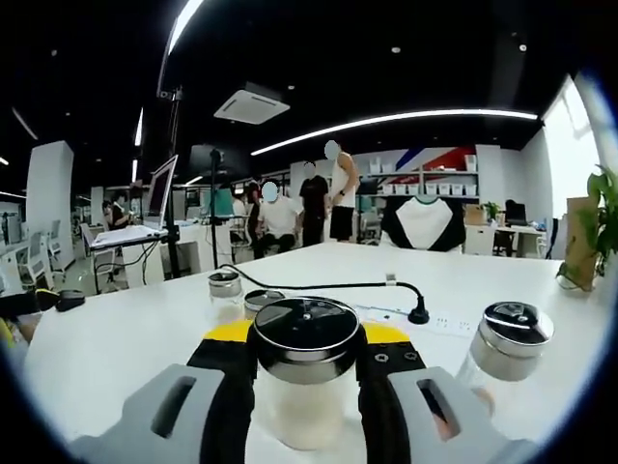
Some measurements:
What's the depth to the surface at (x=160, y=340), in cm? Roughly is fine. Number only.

21

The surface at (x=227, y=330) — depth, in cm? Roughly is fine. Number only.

9

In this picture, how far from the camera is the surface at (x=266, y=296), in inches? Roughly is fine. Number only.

8

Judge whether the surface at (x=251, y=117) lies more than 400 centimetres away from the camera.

No

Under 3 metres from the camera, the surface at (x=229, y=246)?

Yes

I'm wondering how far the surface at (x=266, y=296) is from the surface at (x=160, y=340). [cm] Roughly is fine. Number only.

19

